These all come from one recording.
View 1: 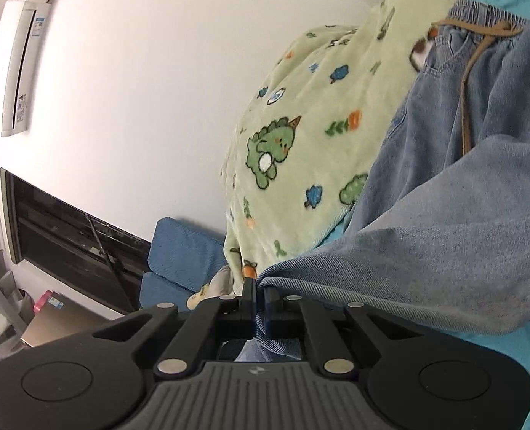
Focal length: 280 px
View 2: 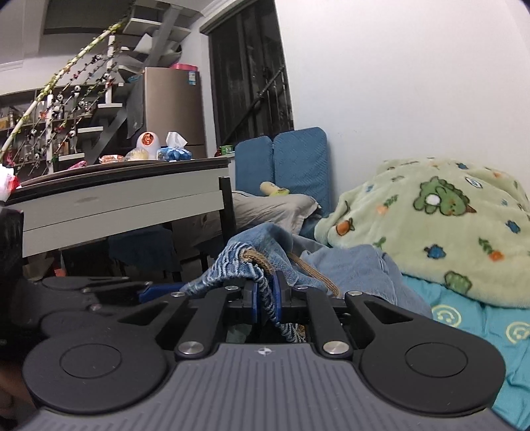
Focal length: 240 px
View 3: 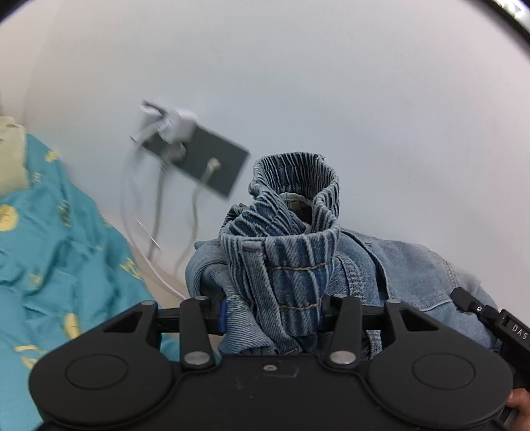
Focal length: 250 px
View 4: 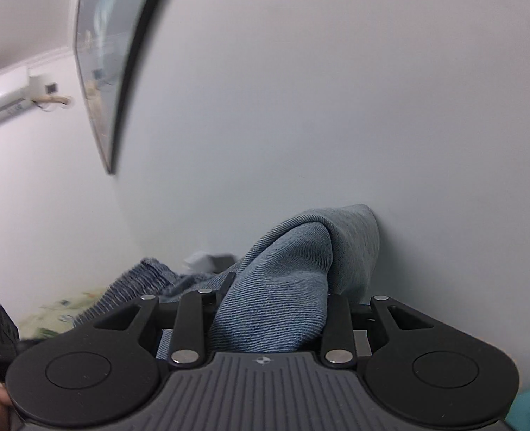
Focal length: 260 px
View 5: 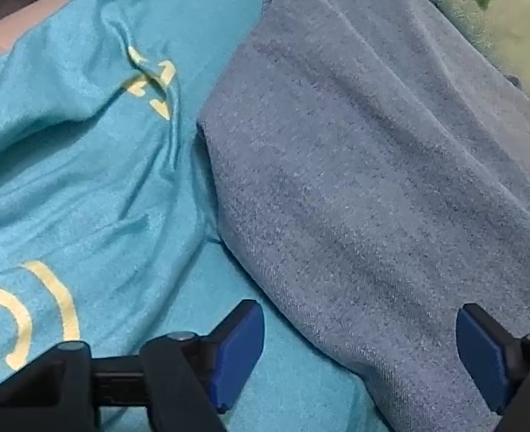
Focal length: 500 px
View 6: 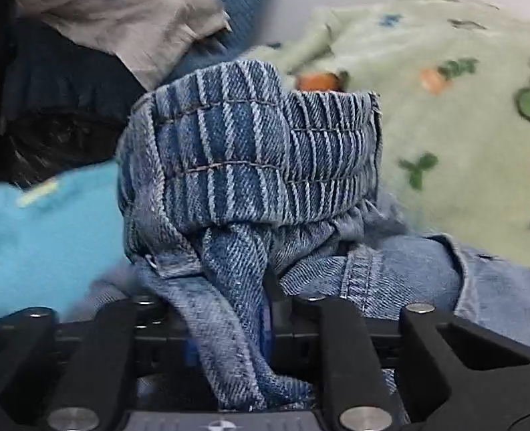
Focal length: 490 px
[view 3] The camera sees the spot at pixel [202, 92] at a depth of 12.5in.
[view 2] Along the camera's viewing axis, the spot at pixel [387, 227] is 23.9in out.
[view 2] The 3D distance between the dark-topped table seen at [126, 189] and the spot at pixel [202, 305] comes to 26.4in.
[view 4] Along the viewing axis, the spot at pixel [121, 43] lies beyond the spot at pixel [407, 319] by 15.5in.
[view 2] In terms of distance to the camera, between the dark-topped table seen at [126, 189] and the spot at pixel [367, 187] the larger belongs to the spot at pixel [367, 187].
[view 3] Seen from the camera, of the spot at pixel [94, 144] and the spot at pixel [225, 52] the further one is the spot at pixel [94, 144].
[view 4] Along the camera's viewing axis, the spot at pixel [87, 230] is 48.0in out.
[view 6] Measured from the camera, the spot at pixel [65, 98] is 31.7in away.
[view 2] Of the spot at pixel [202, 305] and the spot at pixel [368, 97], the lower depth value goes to the spot at pixel [202, 305].
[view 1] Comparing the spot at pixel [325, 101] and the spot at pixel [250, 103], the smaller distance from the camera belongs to the spot at pixel [325, 101].
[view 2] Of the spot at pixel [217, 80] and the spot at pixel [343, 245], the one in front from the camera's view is the spot at pixel [343, 245].
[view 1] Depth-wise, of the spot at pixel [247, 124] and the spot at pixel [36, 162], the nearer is the spot at pixel [247, 124].
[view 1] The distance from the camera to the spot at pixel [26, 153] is 47.1in.
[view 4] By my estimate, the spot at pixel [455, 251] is 7.6in from the camera.
